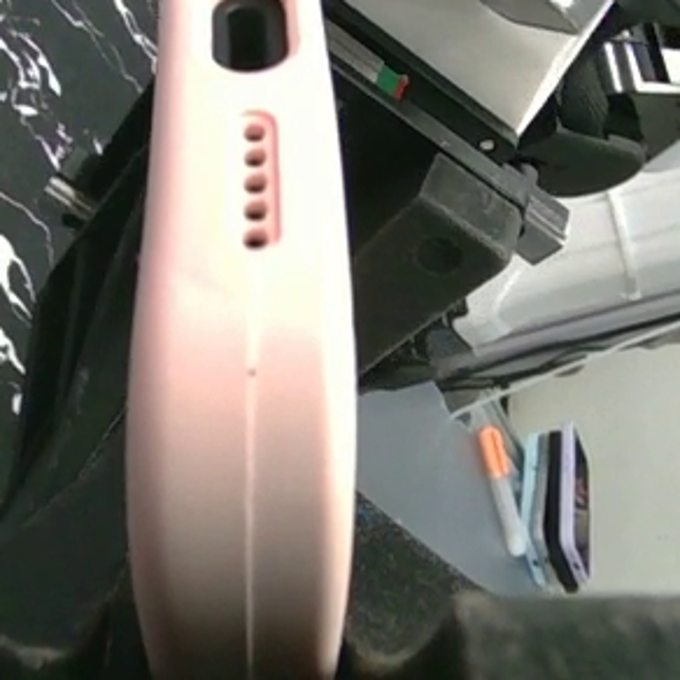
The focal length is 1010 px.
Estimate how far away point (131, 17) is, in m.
0.619
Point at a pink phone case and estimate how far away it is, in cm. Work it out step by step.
Pixel: (243, 348)
Opposite edges: (136, 310), (350, 310)
Span in the image = 350 − 136 = 214 px
True span ≈ 1.3 cm
Distance from the camera = focal length × true span / span in the image = 1010 × 1.3 / 214 = 6.1 cm
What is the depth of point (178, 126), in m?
0.072
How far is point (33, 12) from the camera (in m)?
0.533
